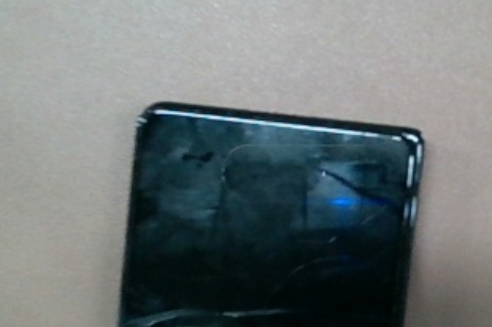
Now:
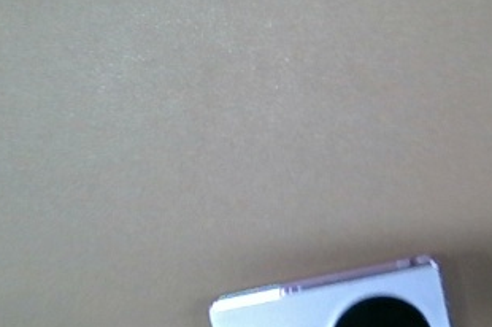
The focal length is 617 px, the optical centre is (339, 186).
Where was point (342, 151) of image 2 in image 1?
[366, 4]
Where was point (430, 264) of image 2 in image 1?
moved
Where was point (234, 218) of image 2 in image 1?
[202, 35]
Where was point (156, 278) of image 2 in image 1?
[78, 72]
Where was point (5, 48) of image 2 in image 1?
out of view
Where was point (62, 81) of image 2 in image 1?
out of view
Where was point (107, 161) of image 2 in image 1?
out of view
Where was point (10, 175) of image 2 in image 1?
out of view
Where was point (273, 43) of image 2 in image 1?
out of view
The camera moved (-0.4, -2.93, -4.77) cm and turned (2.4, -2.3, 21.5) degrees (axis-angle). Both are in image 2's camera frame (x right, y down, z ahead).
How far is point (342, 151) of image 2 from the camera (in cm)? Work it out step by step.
Same point in image 1: (366, 4)
Lens distortion: small
Without the rotation = (366, 4) rotated by (-2.4, 2.3, -21.5) degrees = (327, 29)
Disparity in y = 29 - 151 = -122 px
Pixels from centre = 29 - 186 = -157 px
Depth = (focal length * move down - pixels from centre * move ahead) / disparity = (617 * (-2.93) - (-157) * (-4.77)) / (-122) = (-1807.81 - 748.89) / (-122) = -2556.7 / (-122) = 21.0 cm
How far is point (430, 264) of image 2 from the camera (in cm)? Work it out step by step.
Same point in image 1: it moved, so can't triangulate
Depth by eye ~ 18.6 cm
